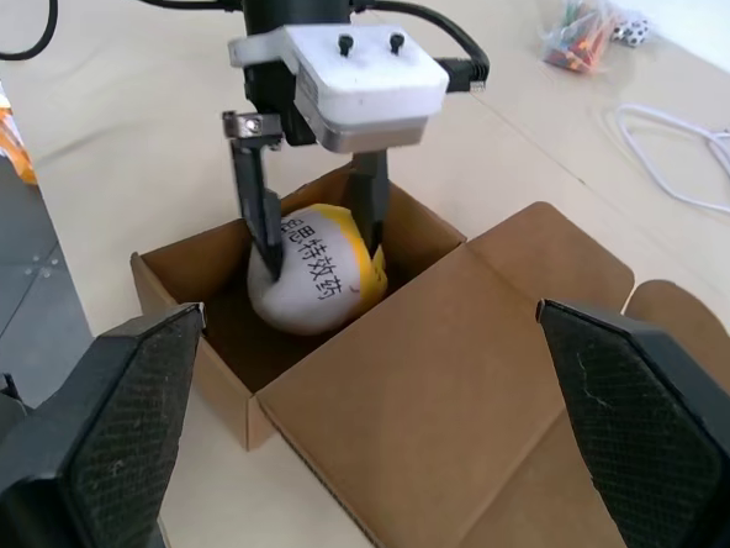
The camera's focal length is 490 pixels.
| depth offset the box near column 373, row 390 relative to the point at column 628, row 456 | 12.3 cm. |
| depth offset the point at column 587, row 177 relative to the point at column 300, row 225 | 19.6 cm. |
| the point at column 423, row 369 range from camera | 20.7 cm. |
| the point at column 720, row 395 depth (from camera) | 6.3 cm. |
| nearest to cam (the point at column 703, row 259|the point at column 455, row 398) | The point at column 455, row 398. |
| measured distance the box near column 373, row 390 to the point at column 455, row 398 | 3.5 cm. |
